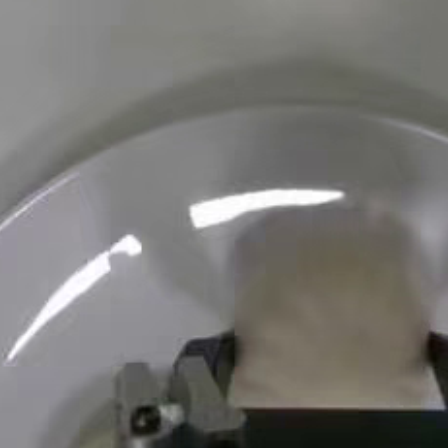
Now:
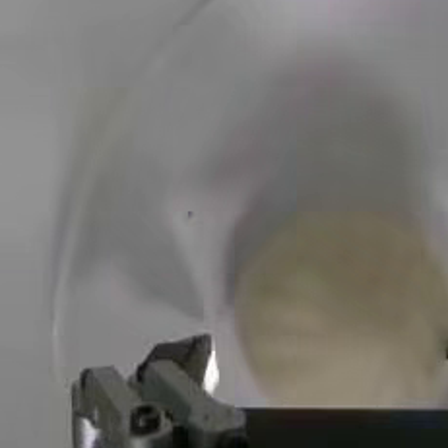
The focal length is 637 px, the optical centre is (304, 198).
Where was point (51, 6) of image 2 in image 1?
out of view
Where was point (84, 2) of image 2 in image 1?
out of view
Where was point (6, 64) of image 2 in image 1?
out of view
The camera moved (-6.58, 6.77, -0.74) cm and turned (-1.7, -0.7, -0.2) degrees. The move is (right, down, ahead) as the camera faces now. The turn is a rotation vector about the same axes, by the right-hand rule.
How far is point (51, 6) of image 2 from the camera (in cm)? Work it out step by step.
Match in image 1: out of view, so can't triangulate
Depth ≈ 24.0 cm
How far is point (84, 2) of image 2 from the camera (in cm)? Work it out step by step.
Match in image 1: out of view, so can't triangulate
Depth ≈ 24.1 cm
